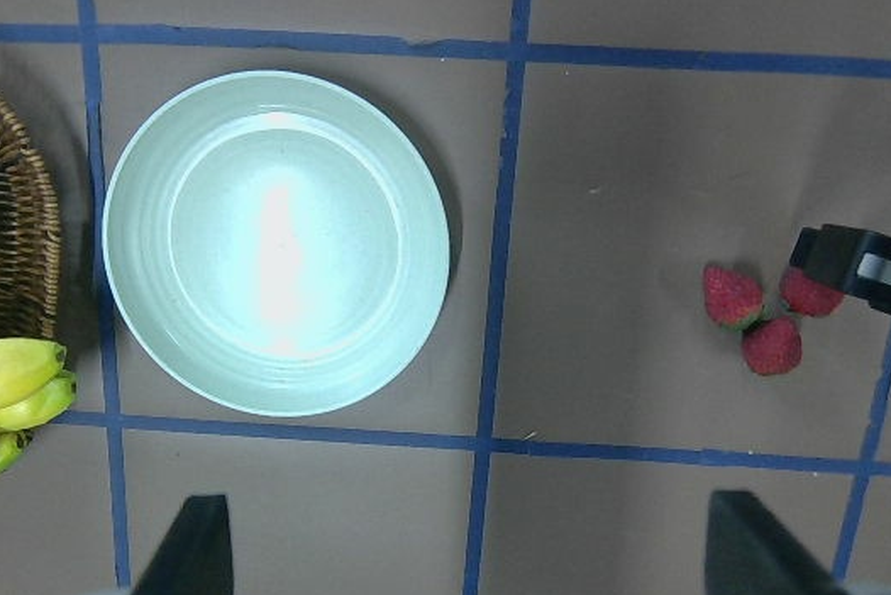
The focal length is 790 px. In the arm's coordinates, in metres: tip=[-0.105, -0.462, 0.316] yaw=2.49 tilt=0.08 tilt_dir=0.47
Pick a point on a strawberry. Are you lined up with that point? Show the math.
Strawberry: at (732, 305)
Going straight down, the gripper lands at: (459, 234)
Offset right in the image ≈ 0.153 m
Offset up in the image ≈ -0.039 m
Image right, in the arm's axes = (cos(yaw), sin(yaw)) = (cos(2.49), sin(2.49)) = (-0.795, 0.606)
Image up, in the arm's axes = (-sin(yaw), cos(yaw)) = (-0.606, -0.795)
Move = offset right * image right + offset up * image up = 0.153 * (-0.795, 0.606) + (-0.039) * (-0.606, -0.795) = (-0.098, 0.124) m
Target = tip + move = (-0.105, -0.462) + (-0.098, 0.124) = (-0.203, -0.338) m
Distance to move = sqrt((-0.098)^2 + 0.124^2) = 0.158 m
Lined up (within 0.02 m)? 0.158 >= 0.02, so no
